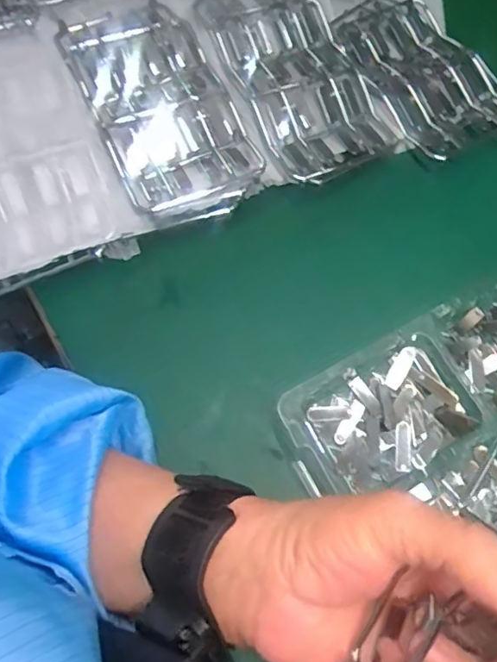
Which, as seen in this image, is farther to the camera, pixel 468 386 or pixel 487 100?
pixel 487 100

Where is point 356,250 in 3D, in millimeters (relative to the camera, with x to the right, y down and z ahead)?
(84, -63, 425)

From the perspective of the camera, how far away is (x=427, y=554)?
194 millimetres

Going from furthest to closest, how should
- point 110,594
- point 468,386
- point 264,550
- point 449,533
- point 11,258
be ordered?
point 11,258 > point 468,386 > point 110,594 > point 264,550 > point 449,533

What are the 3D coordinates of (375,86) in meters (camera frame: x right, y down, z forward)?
(0.103, -0.198, 0.436)

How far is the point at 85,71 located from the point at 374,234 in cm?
24.4

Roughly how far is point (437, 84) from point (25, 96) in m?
0.30

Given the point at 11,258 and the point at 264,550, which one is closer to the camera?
the point at 264,550

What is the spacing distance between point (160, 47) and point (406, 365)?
0.29 meters

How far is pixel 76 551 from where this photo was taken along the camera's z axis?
262mm

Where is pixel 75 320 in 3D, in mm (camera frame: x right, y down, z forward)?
(-108, -9, 386)

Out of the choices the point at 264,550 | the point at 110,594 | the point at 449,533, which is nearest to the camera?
the point at 449,533

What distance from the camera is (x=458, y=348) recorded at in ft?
1.14

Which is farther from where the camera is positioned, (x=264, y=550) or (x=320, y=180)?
(x=320, y=180)

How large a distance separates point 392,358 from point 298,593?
160mm

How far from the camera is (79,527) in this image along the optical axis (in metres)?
0.26

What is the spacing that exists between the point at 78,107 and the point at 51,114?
1.9 cm

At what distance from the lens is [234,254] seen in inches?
15.75

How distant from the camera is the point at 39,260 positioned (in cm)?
36.3

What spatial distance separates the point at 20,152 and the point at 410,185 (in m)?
0.27

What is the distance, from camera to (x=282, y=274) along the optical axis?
16.27 inches

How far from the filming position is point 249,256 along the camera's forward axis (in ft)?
1.32

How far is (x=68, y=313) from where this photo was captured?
0.39m
